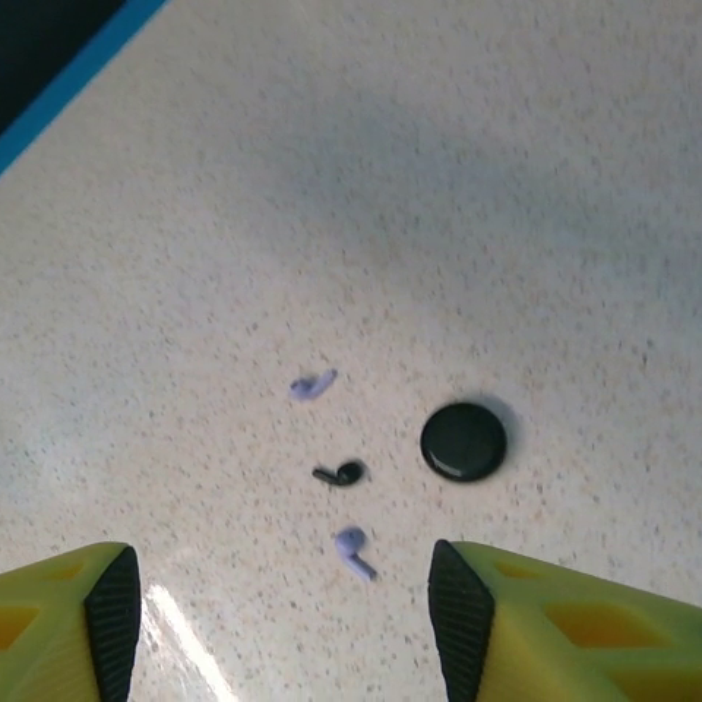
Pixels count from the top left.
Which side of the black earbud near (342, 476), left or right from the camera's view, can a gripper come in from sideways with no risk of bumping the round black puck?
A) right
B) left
B
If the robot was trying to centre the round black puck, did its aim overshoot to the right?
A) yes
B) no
B
